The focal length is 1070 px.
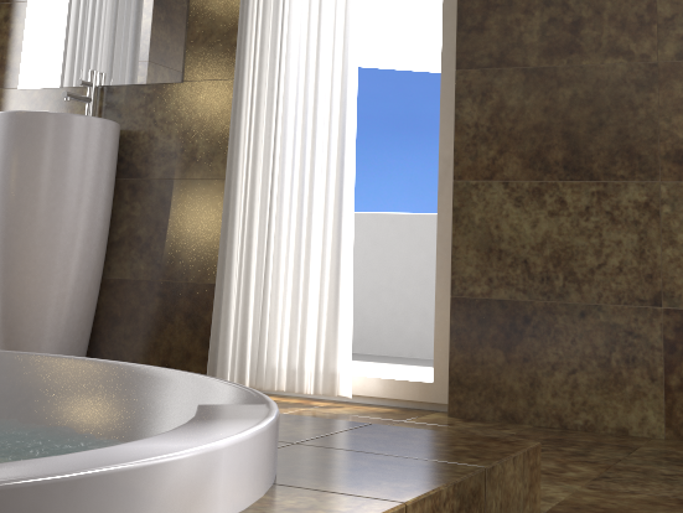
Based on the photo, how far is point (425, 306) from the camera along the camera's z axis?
6.19 meters

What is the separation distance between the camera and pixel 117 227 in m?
3.96

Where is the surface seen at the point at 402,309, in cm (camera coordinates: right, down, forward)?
(34, 28, 625)

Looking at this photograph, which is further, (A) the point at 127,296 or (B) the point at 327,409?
(A) the point at 127,296

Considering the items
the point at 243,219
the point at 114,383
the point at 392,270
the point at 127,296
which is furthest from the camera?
the point at 392,270

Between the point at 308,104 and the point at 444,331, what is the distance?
864 millimetres

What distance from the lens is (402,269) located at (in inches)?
246

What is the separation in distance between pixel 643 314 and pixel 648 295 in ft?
0.18

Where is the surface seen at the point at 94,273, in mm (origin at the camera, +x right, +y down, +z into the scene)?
(-856, 53, 3799)

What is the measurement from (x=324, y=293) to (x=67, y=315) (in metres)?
0.89

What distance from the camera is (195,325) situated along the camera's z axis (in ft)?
12.5

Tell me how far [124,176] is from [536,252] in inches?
61.4

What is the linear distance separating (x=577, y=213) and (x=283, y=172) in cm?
99

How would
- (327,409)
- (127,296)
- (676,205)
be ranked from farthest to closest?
(127,296) > (327,409) > (676,205)

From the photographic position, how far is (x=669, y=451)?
2.92 metres

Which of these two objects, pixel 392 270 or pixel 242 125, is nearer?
pixel 242 125

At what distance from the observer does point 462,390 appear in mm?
3391

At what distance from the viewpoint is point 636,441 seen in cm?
307

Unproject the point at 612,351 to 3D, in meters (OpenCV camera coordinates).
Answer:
(0.78, 0.26, 3.20)

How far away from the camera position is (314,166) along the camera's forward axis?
3.59 meters

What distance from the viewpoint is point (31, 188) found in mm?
3607

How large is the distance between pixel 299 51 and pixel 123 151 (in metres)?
0.80

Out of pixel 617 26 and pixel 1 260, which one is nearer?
pixel 617 26
